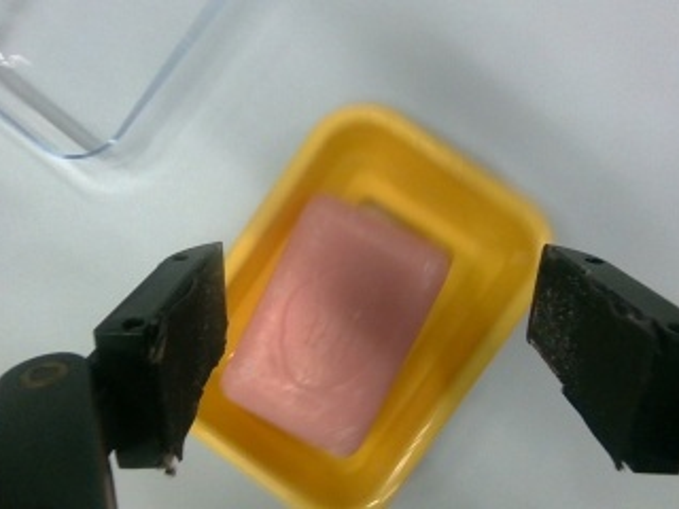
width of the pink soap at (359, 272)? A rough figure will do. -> ~50 millimetres
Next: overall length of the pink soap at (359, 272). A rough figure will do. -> ~76 millimetres
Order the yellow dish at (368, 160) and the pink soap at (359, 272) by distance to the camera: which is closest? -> the pink soap
